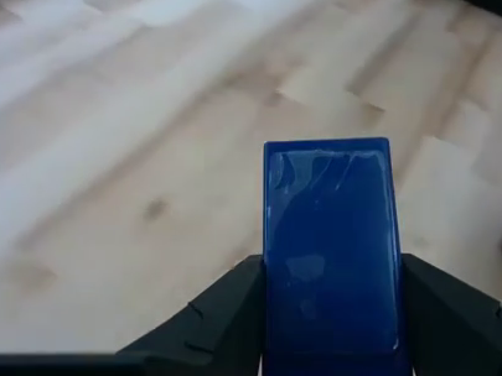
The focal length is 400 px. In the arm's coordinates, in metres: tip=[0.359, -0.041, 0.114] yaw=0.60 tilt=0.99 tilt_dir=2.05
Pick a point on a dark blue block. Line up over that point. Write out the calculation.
Dark blue block: at (334, 260)
Spot straight below the gripper: (334, 269)
Error right in the image ~ -0.007 m
Error up in the image ~ -0.010 m, ignoring height (the point only appears above the landing spot because of the viewpoint)
Image right, in the arm's axes = (cos(yaw), sin(yaw)) = (cos(0.60), sin(0.60)) = (0.825, 0.565)
Image up, in the arm's axes = (-sin(yaw), cos(yaw)) = (-0.565, 0.825)
Move = error right * image right + error up * image up = -0.007 * (0.825, 0.565) + (-0.010) * (-0.565, 0.825) = (0.000, -0.012) m
Goal = tip + move = (0.359, -0.041) + (0.000, -0.012) = (0.359, -0.053) m
Length of the move = sqrt(0.000**2 + (-0.012)**2) = 0.012 m
Already lined up (within 0.02 m)? 0.012 < 0.02, so yes
